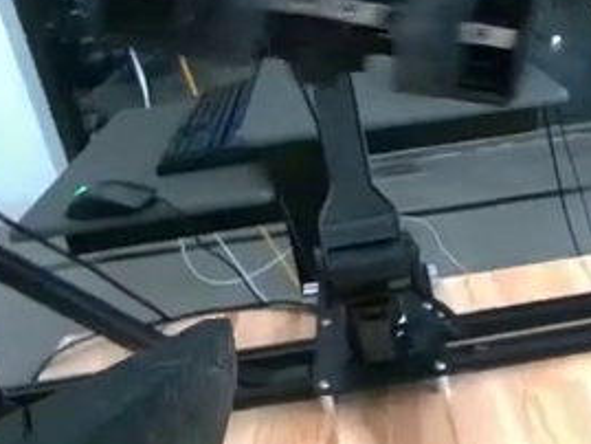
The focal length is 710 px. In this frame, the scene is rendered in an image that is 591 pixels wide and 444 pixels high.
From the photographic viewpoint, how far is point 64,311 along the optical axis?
65.1 cm

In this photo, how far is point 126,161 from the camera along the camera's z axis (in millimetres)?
1224

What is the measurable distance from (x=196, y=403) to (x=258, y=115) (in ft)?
3.374

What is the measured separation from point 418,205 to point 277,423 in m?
2.551

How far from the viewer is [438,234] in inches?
111.53

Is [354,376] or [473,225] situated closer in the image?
[354,376]

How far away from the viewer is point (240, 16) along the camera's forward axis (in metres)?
0.290

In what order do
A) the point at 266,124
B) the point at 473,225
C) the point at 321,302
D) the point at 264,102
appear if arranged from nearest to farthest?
the point at 321,302, the point at 266,124, the point at 264,102, the point at 473,225

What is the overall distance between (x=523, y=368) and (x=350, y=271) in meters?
0.190

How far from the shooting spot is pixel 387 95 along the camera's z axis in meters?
1.080

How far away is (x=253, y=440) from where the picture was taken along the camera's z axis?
0.633m

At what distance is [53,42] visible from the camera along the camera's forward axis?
148.09 inches

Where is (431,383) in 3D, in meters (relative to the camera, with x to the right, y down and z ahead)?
(0.127, 0.150, 0.648)

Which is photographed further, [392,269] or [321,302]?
[321,302]

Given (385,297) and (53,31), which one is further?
(53,31)

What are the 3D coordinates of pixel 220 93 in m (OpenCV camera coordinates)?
(-0.136, -0.250, 1.438)

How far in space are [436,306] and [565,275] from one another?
0.544 feet

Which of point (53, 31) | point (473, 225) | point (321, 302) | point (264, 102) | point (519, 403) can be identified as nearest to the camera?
point (519, 403)

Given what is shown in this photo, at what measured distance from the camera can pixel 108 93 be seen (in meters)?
3.827

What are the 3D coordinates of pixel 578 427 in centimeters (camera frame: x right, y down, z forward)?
(23.1, 16.9, 54.9)

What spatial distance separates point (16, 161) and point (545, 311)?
10.914 ft

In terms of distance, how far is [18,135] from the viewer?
364.1cm

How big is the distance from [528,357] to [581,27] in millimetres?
3213
